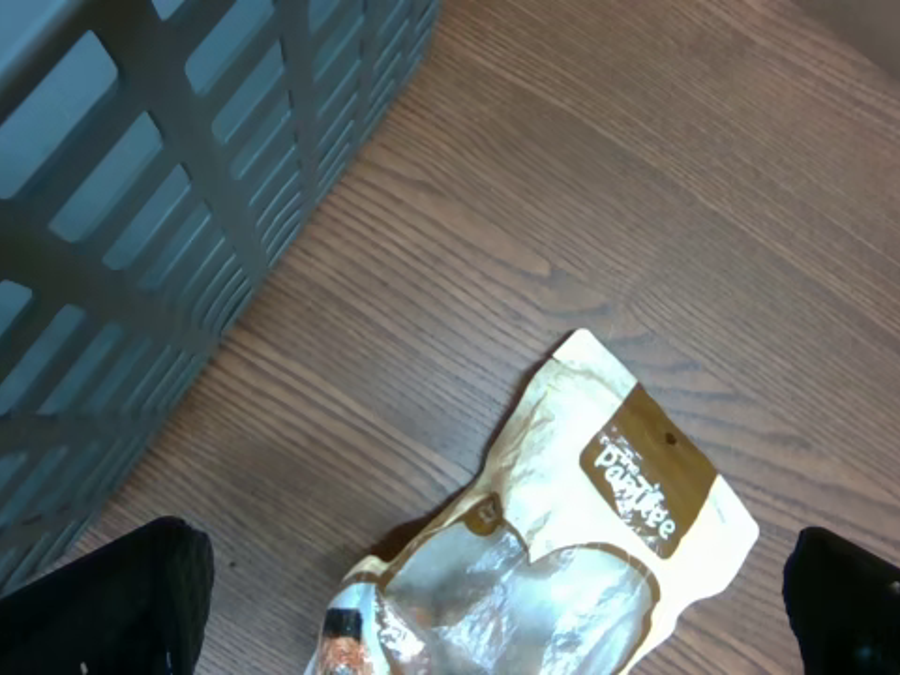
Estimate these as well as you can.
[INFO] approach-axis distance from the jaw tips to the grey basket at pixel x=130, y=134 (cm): 4.5
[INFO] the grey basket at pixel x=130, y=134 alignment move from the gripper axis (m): 0.066 left, 0.057 up
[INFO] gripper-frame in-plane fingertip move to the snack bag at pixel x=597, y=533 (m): 0.051 right, 0.141 down
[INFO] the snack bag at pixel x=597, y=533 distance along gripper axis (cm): 15.2
